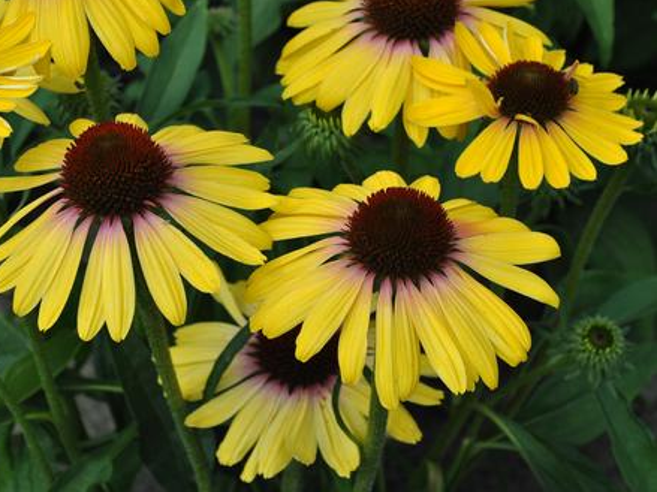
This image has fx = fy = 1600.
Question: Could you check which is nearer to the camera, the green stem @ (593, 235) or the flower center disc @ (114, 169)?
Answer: That would be the flower center disc.

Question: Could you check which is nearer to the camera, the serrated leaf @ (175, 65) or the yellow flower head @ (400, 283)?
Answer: That would be the yellow flower head.

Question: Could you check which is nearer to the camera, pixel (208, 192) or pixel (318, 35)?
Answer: That would be pixel (208, 192).

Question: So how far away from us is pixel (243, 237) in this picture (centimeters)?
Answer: Its depth is about 44.7 cm.

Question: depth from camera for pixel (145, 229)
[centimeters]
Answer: 44.2 cm or so.

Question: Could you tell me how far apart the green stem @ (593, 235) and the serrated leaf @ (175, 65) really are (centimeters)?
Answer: Approximately 18.5 cm.

